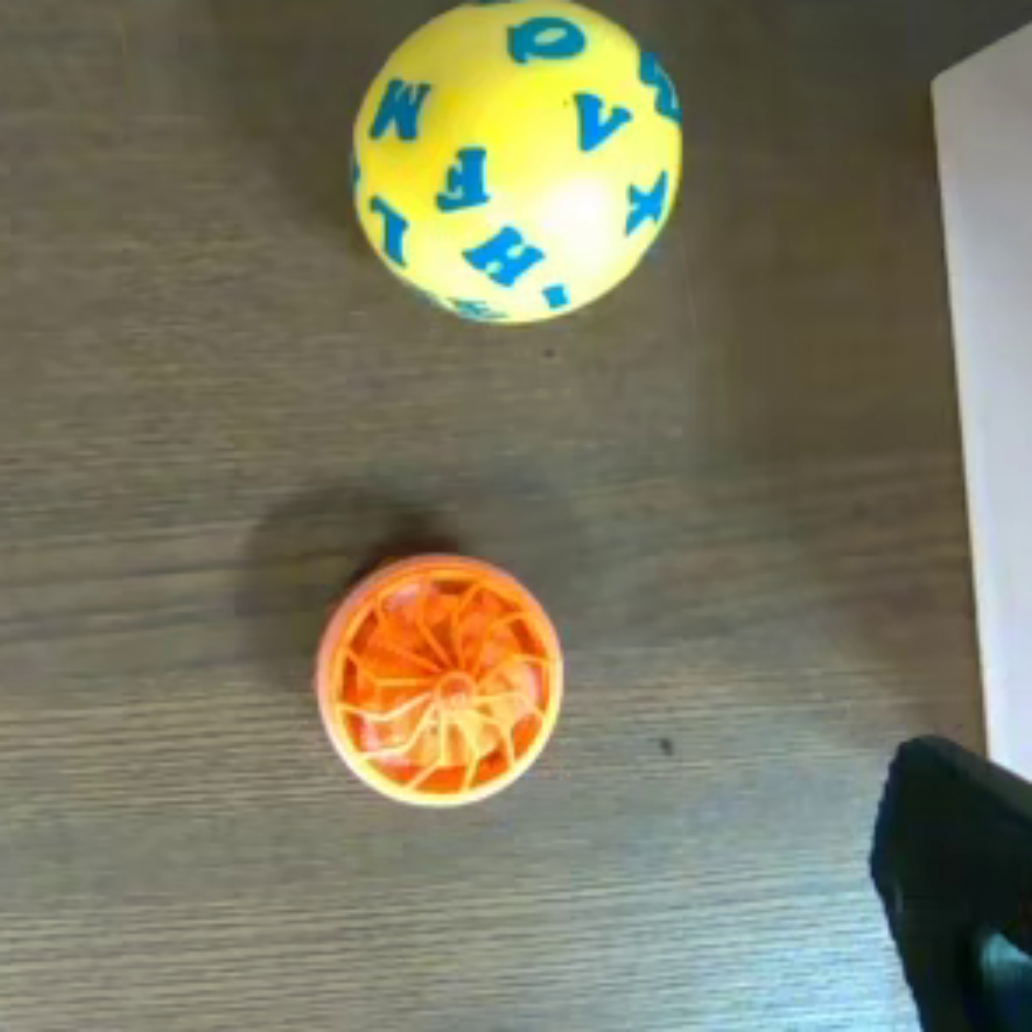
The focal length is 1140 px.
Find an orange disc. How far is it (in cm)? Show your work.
Position in the image: (435, 659)
Edge pixels: (439, 557), (439, 806)
Span in pixels = 806 − 557 = 249 px
Actual span ≈ 5.1 cm
Depth = focal length × actual span ÷ span in pixels = 1140 × 5.1 ÷ 249 = 23.3 cm
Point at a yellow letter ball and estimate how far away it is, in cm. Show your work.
Position in the image: (522, 106)
Edge pixels: (355, 157), (680, 157)
Span in pixels = 680 − 355 = 325 px
Actual span ≈ 6.2 cm
Depth = focal length × actual span ÷ span in pixels = 1140 × 6.2 ÷ 325 = 21.7 cm
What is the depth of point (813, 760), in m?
0.269
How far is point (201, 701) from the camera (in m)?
0.254
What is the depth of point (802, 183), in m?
0.279
